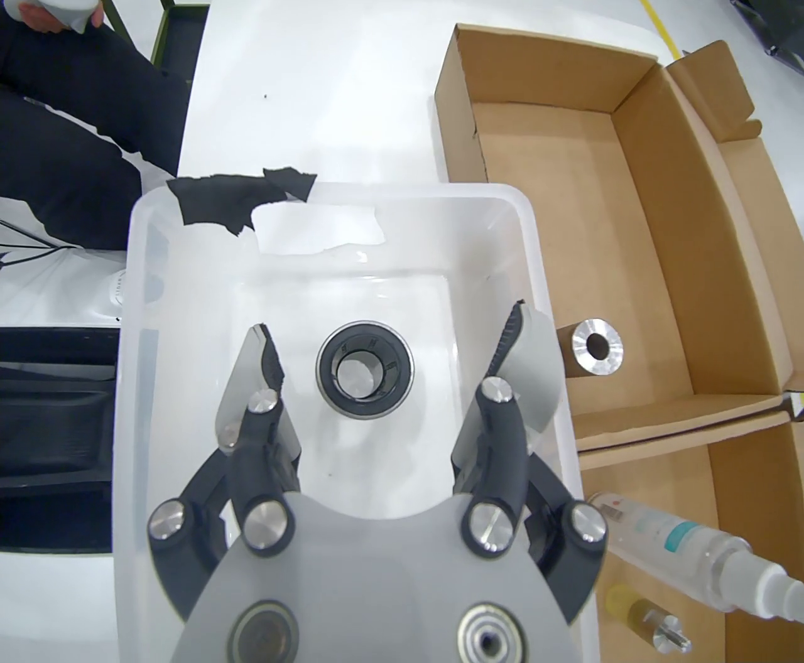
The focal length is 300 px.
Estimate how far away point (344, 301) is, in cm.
23.0
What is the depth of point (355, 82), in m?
0.284
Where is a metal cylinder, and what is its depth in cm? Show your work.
Location: (590, 344)
Edge pixels: (585, 319), (597, 375)
Apparent size = √((597 − 585)² + (375 − 319)²) = 57 px
Actual size ≈ 3.7 cm
Distance = focal length × actual size / apparent size = 300 × 3.7 / 57 = 19.5 cm
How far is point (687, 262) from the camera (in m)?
0.250
